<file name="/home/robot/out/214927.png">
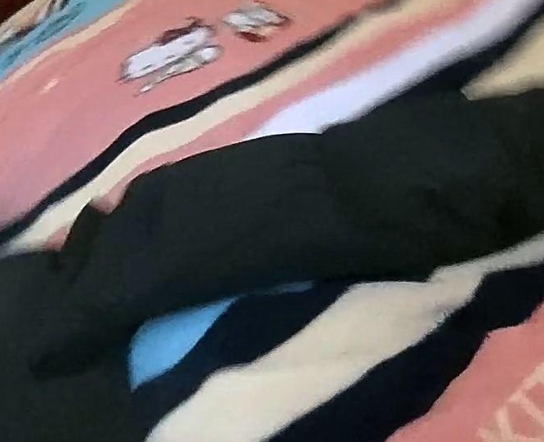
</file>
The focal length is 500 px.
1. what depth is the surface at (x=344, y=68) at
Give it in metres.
0.407 metres
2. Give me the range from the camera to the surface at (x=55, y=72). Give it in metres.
0.735 metres
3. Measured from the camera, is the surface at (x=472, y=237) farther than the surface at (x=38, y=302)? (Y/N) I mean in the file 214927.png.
N
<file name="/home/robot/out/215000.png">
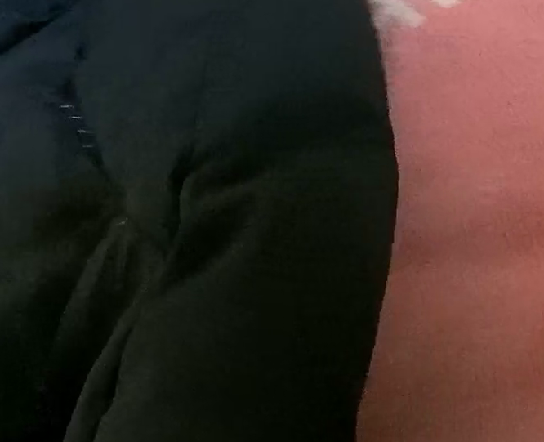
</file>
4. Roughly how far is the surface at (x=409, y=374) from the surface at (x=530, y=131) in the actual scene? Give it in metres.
0.061 metres
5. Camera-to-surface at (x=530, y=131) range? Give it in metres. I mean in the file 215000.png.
0.104 metres
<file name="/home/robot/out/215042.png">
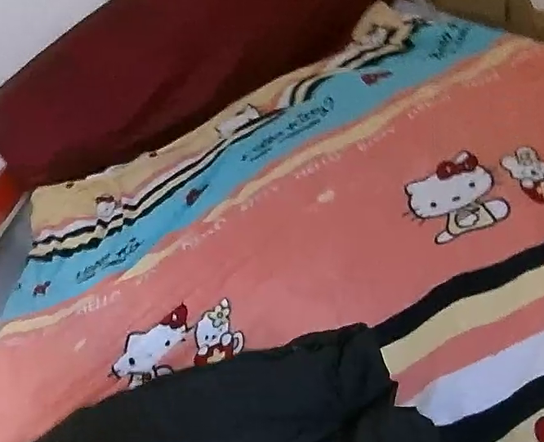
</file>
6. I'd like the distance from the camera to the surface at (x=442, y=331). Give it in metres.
0.522 metres
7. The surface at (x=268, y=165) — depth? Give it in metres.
1.127 metres
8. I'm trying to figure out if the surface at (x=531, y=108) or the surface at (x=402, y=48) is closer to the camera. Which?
the surface at (x=531, y=108)
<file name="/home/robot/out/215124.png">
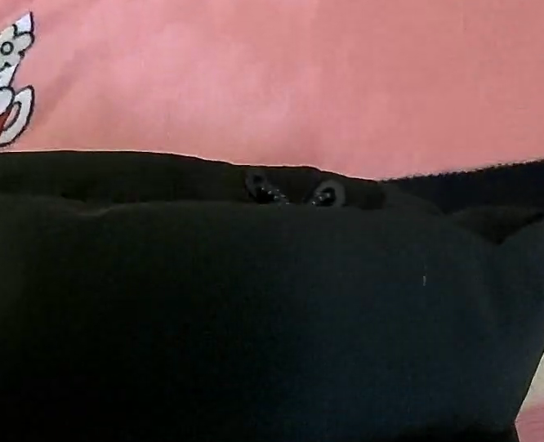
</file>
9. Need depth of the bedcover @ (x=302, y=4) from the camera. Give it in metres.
0.249 metres
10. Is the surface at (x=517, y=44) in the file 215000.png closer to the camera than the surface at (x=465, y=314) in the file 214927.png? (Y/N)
Y
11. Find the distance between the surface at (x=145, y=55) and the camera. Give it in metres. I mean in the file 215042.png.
1.534 metres
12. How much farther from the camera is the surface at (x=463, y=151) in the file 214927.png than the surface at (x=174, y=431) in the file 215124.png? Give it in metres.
0.150 metres
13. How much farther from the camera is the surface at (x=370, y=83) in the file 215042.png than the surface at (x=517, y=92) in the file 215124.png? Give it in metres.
0.985 metres
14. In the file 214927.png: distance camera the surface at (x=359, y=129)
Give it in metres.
0.267 metres
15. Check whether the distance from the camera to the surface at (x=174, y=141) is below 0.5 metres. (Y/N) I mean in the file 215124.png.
Y
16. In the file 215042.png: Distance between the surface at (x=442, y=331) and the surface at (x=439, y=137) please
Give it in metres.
0.443 metres
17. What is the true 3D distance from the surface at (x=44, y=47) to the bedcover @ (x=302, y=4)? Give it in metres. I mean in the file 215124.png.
0.154 metres
